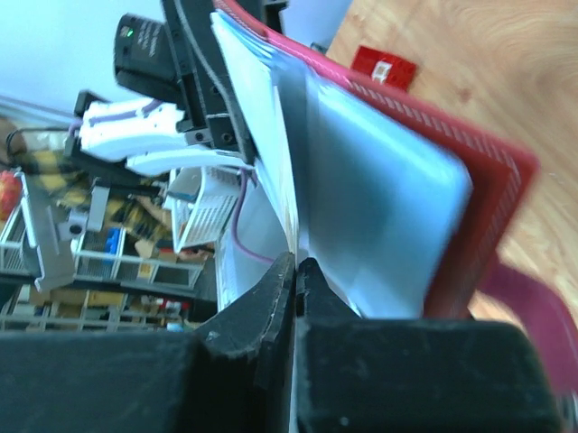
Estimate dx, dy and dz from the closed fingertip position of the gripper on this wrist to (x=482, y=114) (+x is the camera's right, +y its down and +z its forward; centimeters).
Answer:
(17.0, -10.9, 18.6)

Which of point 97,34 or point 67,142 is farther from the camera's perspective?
point 97,34

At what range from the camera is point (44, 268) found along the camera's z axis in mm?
655

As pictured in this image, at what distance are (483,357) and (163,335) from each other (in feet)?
0.091

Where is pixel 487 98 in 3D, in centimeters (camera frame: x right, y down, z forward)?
(17.7, -10.5, 33.3)

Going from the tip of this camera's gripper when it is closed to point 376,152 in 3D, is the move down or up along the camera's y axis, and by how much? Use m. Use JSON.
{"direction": "up", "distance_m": 0.035}

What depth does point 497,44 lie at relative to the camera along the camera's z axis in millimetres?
333

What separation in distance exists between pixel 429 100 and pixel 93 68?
574mm

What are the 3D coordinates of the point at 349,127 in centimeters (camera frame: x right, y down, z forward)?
(1.8, -2.6, 11.0)

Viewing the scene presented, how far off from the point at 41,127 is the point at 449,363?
814 mm

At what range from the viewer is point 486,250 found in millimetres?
97

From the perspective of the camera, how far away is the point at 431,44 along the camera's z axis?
416 millimetres

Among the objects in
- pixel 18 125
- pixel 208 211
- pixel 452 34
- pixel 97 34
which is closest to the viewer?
pixel 452 34

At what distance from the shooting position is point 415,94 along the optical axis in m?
0.424

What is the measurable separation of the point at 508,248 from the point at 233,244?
0.705 meters

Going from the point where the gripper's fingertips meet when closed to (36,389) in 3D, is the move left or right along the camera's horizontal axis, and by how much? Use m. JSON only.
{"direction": "left", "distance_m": 0.024}

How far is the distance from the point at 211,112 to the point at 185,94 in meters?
0.031

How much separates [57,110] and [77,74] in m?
0.086

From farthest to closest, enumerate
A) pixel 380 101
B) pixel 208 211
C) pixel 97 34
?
pixel 208 211, pixel 97 34, pixel 380 101

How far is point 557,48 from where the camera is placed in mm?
281

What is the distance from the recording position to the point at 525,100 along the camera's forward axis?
0.979ft

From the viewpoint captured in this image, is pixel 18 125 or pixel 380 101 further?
pixel 18 125

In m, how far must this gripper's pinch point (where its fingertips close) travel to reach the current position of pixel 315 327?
0.115

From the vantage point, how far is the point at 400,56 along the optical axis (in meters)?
0.462

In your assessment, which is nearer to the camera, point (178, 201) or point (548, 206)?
point (548, 206)

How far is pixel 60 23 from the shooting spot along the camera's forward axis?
0.626m

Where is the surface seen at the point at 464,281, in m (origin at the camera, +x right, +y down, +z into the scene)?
(0.049, 0.018, 0.105)
